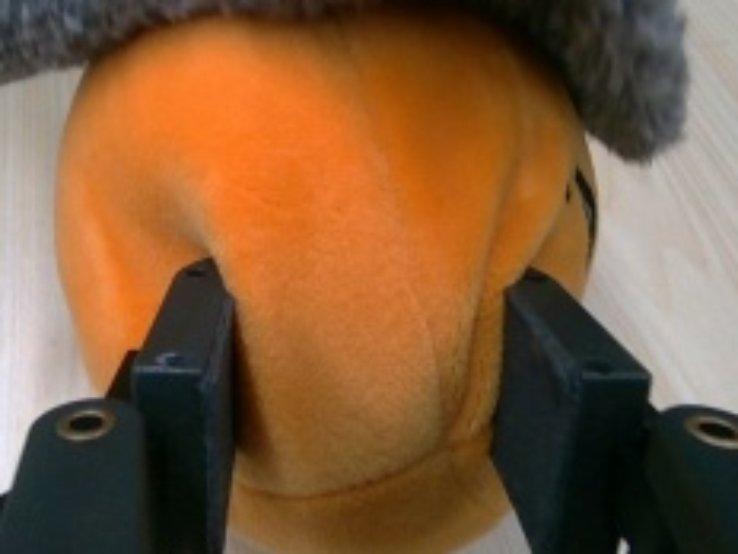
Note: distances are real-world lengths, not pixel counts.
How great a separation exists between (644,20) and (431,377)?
60mm

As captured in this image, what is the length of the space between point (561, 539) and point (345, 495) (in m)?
0.026

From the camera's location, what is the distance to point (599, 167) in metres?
0.266

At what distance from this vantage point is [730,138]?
28.6 centimetres

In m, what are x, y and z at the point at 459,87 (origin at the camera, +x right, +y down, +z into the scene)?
(0.011, -0.023, 0.087)

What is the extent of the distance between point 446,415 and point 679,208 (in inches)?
8.03

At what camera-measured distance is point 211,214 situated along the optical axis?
3.23 inches

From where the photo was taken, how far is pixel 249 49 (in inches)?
3.83

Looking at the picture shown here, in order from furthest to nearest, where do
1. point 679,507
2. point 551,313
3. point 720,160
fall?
1. point 720,160
2. point 551,313
3. point 679,507

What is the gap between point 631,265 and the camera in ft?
0.797

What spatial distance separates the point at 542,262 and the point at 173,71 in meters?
0.061

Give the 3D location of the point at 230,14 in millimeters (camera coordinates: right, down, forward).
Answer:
(-20, -38, 98)

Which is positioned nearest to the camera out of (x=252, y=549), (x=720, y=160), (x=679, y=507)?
(x=679, y=507)

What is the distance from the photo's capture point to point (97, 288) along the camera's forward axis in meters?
0.099

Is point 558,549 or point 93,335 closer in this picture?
point 558,549

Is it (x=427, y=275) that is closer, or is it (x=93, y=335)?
(x=427, y=275)

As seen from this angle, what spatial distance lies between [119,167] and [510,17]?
55 millimetres

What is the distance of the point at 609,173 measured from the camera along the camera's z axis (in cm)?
26.5

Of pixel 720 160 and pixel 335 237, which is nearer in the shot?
pixel 335 237

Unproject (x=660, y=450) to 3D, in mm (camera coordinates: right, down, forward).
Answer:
(27, 17, 70)

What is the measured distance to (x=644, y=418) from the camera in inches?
2.95

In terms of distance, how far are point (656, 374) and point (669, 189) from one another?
0.260 feet

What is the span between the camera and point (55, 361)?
7.49 inches
